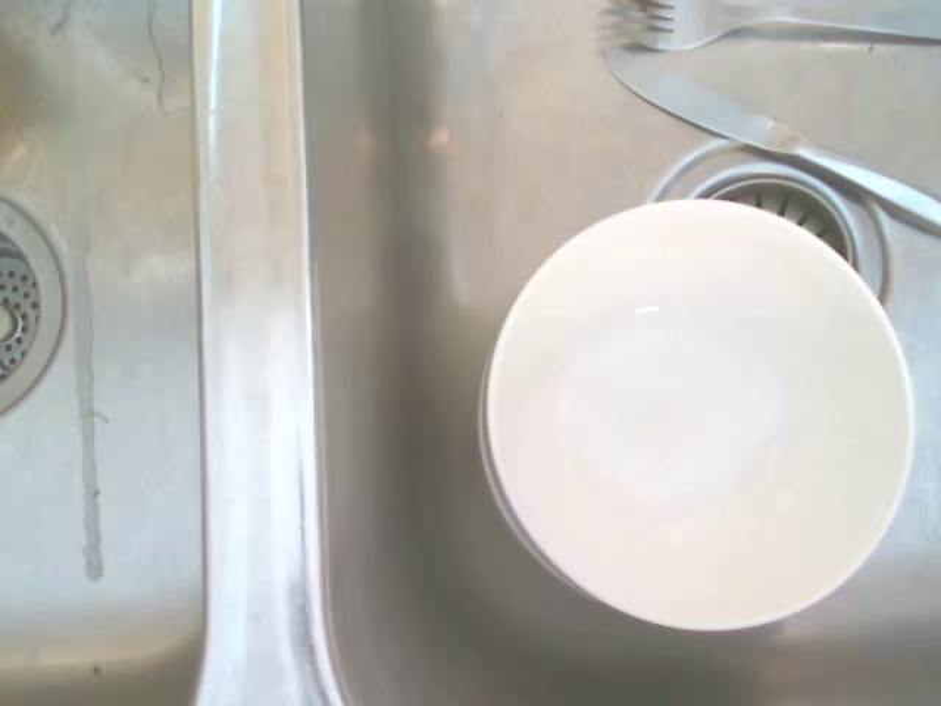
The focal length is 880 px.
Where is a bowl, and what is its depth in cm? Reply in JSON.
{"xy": [697, 419], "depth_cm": 34.9}
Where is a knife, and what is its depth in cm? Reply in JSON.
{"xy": [674, 94], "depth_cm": 43.6}
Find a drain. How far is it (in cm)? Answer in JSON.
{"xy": [31, 286], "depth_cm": 42.9}
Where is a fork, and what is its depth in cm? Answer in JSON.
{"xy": [668, 25], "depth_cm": 43.7}
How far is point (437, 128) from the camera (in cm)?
43.3
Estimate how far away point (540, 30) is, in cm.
43.7
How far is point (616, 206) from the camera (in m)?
0.43
